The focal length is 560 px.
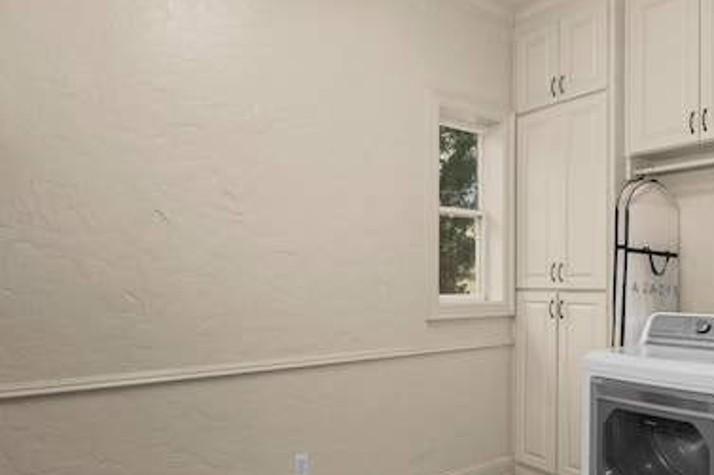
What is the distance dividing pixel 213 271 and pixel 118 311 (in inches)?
15.9

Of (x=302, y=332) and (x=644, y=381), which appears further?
(x=302, y=332)

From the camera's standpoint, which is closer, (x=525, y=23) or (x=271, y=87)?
(x=271, y=87)

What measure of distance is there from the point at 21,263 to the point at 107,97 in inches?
27.3

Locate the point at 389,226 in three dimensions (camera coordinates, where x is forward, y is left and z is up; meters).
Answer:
(2.97, -0.17, 0.05)

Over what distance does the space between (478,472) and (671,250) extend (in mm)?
1678

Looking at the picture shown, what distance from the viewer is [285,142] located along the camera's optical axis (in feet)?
8.68

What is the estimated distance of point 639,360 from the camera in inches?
90.3

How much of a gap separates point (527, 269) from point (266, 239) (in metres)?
1.71

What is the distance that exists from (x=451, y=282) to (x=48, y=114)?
2252mm

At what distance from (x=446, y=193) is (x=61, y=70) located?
2.08 meters

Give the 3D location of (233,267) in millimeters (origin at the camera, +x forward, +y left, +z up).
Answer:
(2461, 528, -140)

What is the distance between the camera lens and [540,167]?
11.2 feet

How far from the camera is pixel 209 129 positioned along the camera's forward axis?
2.45m

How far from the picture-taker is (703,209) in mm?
3001

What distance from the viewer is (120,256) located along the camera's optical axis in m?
2.21

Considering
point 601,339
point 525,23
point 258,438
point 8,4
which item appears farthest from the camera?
point 525,23

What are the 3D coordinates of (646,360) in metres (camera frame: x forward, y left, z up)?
(2.27, -1.21, -0.52)

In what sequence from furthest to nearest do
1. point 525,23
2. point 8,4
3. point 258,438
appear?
1. point 525,23
2. point 258,438
3. point 8,4

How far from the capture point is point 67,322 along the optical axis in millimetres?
2096

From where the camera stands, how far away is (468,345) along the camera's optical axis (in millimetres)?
3264

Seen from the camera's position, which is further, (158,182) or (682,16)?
(682,16)

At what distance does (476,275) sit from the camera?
3530 millimetres
